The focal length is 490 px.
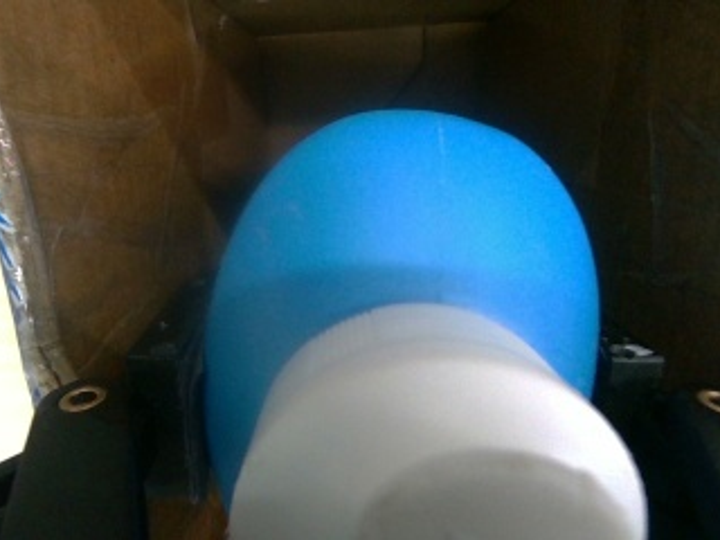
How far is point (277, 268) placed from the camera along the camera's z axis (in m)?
0.079

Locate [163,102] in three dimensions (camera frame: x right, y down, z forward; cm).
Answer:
(-4.2, -3.5, 10.0)

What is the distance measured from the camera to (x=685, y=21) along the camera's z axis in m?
0.083

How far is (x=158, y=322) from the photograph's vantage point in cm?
8.3

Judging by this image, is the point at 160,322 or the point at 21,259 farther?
the point at 160,322

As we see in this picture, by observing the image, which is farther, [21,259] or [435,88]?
[435,88]

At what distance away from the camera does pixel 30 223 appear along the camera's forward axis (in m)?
0.060

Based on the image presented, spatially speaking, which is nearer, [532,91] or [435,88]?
[532,91]

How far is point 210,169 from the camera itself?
130 millimetres

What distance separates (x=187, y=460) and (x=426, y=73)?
0.595ft

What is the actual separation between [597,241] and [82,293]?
91 mm

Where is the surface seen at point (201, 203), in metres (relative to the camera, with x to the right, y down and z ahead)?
(-0.040, -0.017, 0.121)

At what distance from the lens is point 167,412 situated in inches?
3.01

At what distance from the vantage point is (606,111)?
10.7 centimetres

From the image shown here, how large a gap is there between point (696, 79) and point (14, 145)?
9.9 cm

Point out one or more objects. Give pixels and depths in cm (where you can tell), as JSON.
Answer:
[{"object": "white cap", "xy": [437, 439]}, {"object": "blue bottle", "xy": [403, 246], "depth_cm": 7.7}]

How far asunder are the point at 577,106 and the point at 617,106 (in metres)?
0.018

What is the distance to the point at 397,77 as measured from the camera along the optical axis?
208mm
